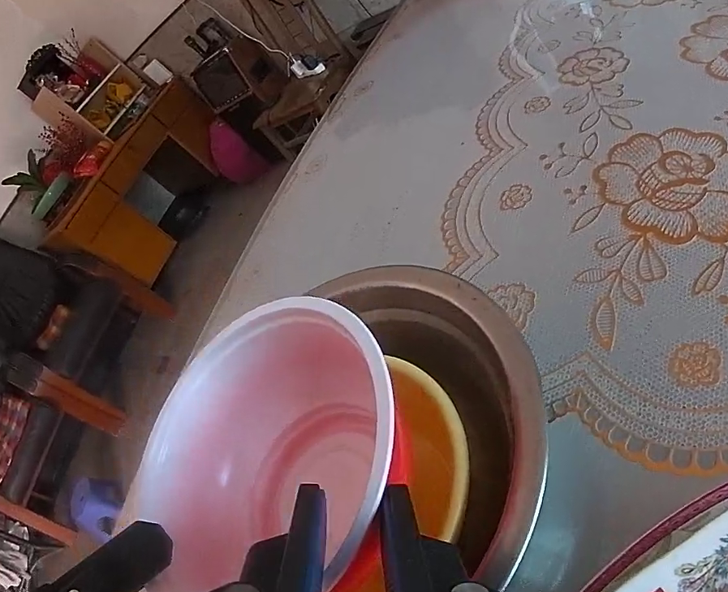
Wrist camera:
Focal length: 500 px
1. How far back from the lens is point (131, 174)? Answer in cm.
246.4 cm.
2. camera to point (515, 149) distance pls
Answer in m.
0.295 m.
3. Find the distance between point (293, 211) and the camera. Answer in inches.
16.4 in.
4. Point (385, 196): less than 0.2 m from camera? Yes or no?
No.
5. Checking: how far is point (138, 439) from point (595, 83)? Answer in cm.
220.4 cm.
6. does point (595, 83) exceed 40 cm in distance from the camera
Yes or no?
No.
